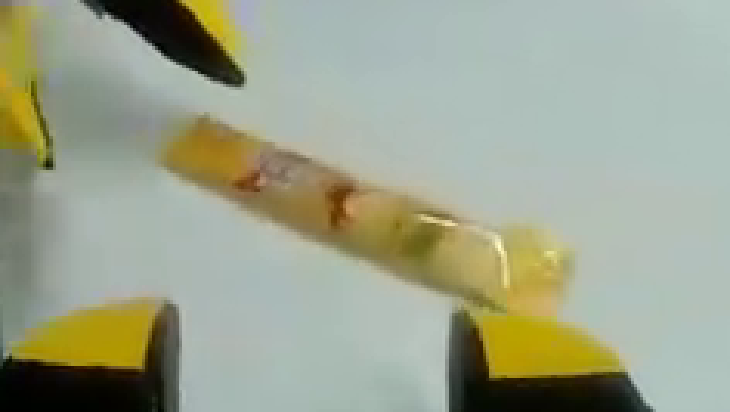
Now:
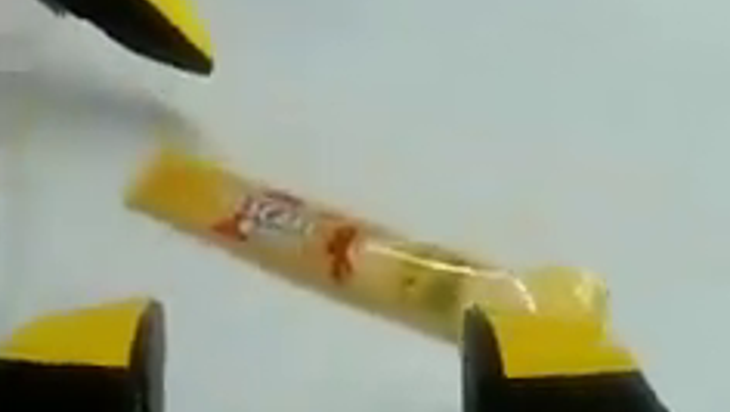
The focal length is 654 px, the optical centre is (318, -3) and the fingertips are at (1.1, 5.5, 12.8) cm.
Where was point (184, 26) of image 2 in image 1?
[217, 34]
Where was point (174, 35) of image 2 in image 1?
[209, 43]
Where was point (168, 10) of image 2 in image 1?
[204, 18]
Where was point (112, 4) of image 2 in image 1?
[152, 9]
